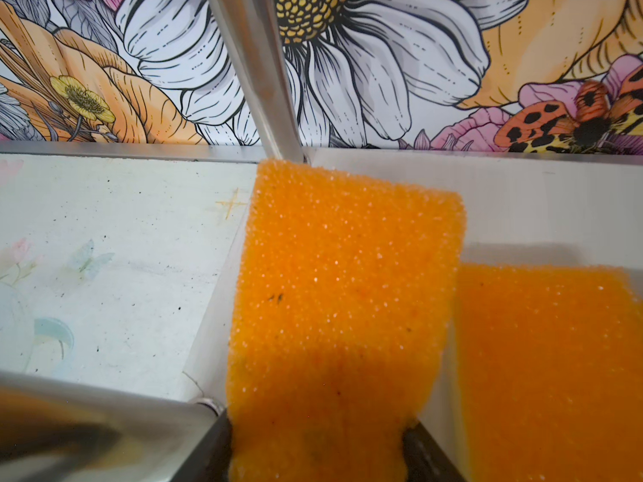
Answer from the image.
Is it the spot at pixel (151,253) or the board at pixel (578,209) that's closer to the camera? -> Closer: the board at pixel (578,209)
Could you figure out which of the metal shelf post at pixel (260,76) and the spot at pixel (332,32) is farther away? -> The spot at pixel (332,32) is farther.
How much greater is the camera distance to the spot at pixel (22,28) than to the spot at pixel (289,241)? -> By about 19.2 cm.
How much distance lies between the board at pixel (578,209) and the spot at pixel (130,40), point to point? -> It's about 37.1 cm.
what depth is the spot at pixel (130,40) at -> Estimated at 26.8 cm.
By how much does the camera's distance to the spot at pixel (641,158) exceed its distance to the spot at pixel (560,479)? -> The spot at pixel (641,158) sits 17.3 cm further back.
